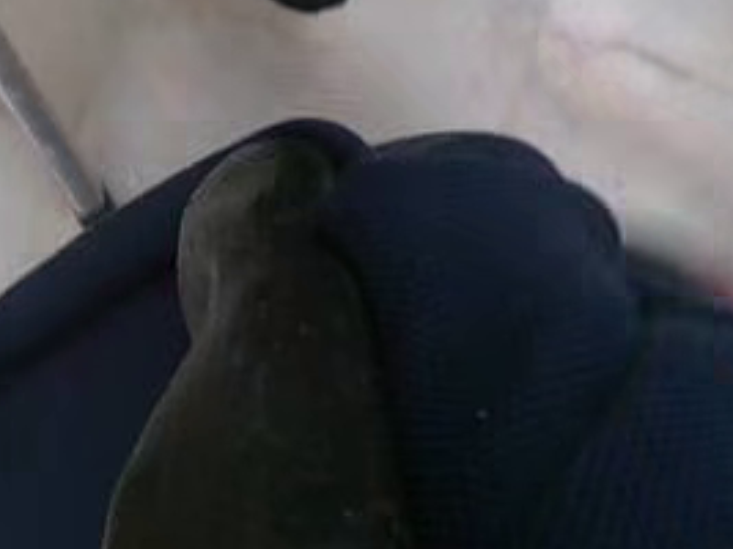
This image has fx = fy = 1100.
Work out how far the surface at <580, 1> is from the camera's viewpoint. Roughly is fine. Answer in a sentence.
The surface at <580, 1> sits about 74 cm away.

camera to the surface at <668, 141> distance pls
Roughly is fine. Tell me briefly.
Approximately 73 cm.

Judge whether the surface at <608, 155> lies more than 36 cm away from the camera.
Yep.

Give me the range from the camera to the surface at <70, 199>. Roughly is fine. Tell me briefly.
About 72 cm from the camera.

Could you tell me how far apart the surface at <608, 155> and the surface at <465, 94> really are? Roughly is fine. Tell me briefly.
Straight line: 10 cm.

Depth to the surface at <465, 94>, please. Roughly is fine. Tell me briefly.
74 cm or so.

